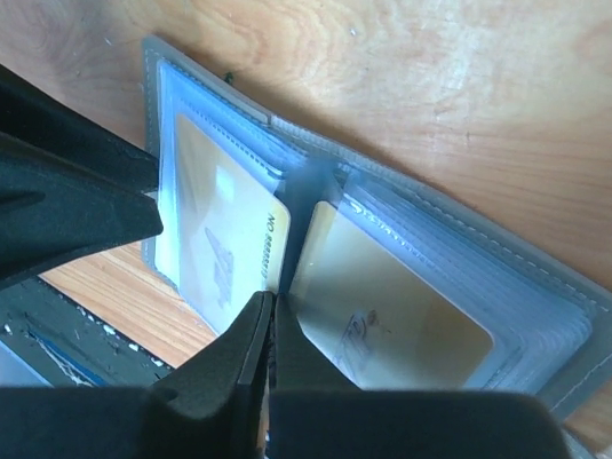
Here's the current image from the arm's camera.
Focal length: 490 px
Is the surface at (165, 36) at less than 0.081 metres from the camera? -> No.
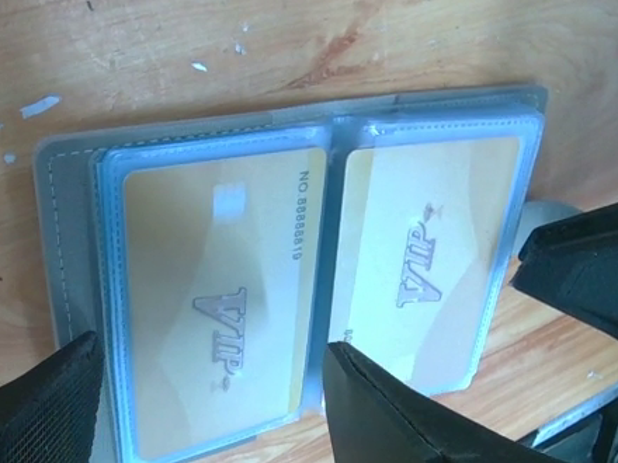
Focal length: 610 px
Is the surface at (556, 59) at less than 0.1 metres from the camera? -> No.
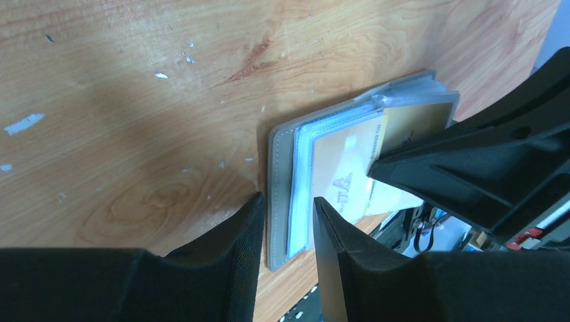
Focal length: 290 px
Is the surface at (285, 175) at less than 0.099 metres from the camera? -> No.
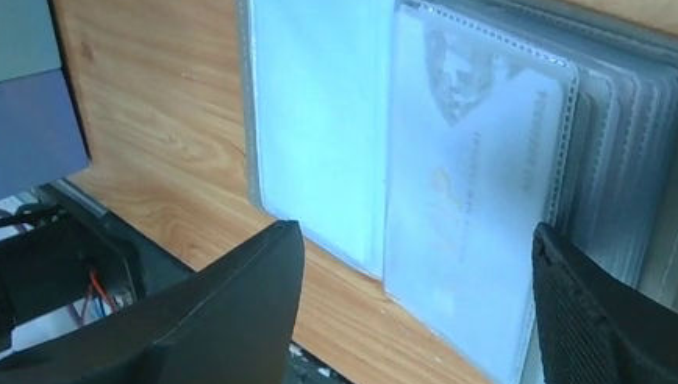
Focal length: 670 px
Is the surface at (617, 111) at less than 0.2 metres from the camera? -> Yes.
